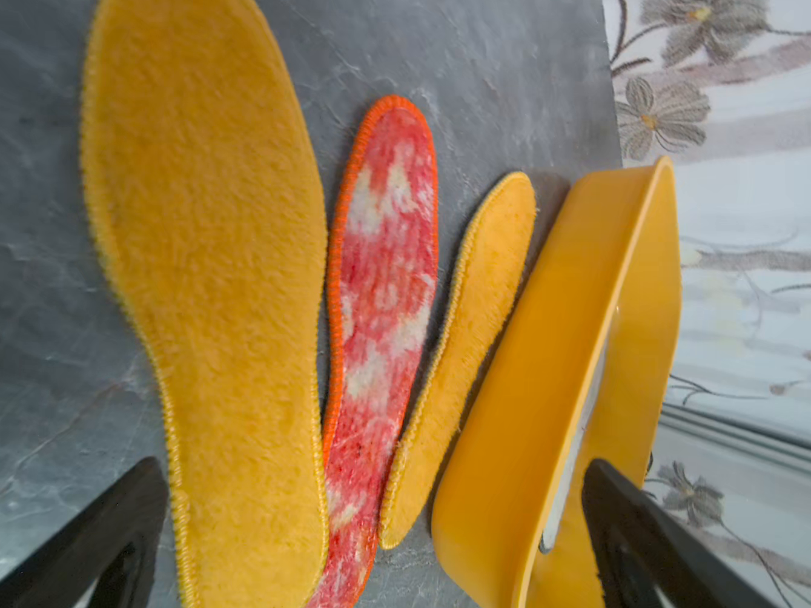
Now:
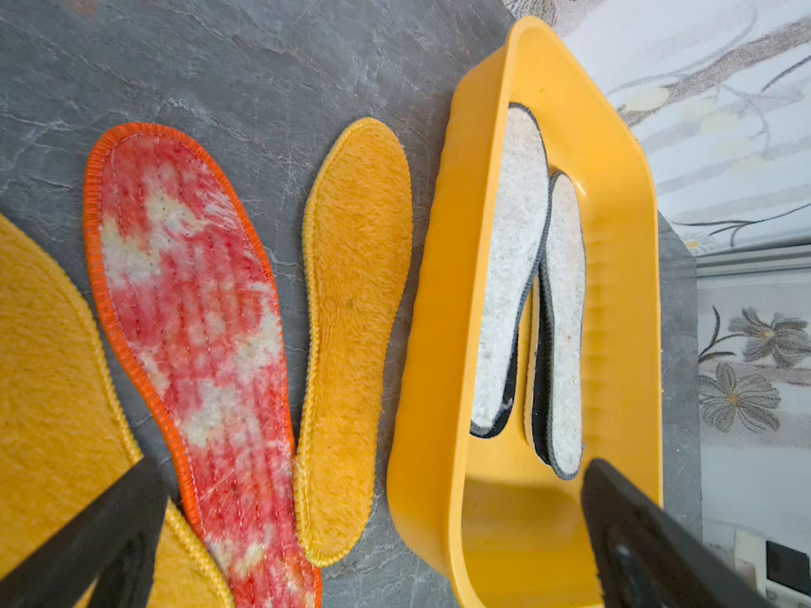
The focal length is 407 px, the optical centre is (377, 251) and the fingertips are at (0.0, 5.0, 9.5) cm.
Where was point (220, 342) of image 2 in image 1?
[390, 314]
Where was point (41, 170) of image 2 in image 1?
[333, 102]
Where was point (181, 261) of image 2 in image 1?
[391, 230]
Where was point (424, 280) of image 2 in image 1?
[520, 331]
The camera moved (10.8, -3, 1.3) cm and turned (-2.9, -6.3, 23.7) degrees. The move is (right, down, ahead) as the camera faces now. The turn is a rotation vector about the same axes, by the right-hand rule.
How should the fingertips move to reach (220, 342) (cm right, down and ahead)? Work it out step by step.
Same point in image 1: (390, 314)
Lens distortion: small
With the camera's turn undone = (390, 314) rotated by (2.9, 6.3, -23.7) degrees = (454, 275)
Parallax in x = 454 - 220 = 234 px
Pixels from centre = 454 - 377 = 77 px
Depth = (focal length * move right - pixels from centre * move ahead) / parallax = (407 * 10.8 - 77 * 1.3) / 234 = (4395.6 - 100.1) / 234 = 4295.5 / 234 = 18.4 cm
Right of the camera ~ -7.1 cm
Down from the camera ~ 3.9 cm
Offset = (right, down, depth) - fingertips = (-7.1, 3.9, 18.4) - (0.0, 5.0, 9.5) = (-7.1, -1.1, 8.9) cm
Between the fingers? no
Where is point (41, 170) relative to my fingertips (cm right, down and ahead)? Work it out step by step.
Same point in image 1: (333, 102)
Lens distortion: small
With the camera's turn undone = (333, 102) rotated by (2.9, 6.3, -23.7) degrees = (316, 103)
Parallax in x = 316 - 41 = 275 px
Pixels from centre = 316 - 377 = -61 px
Depth = (focal length * move right - pixels from centre * move ahead) / parallax = (407 * 10.8 - (-61) * 1.3) / 275 = (4395.6 - (-79.3)) / 275 = 4474.9 / 275 = 16.3 cm
Right of the camera ~ -13.5 cm
Down from the camera ~ -3.1 cm
Offset = (right, down, depth) - fingertips = (-13.5, -3.1, 16.3) - (0.0, 5.0, 9.5) = (-13.5, -8.1, 6.8) cm
Between the fingers? no
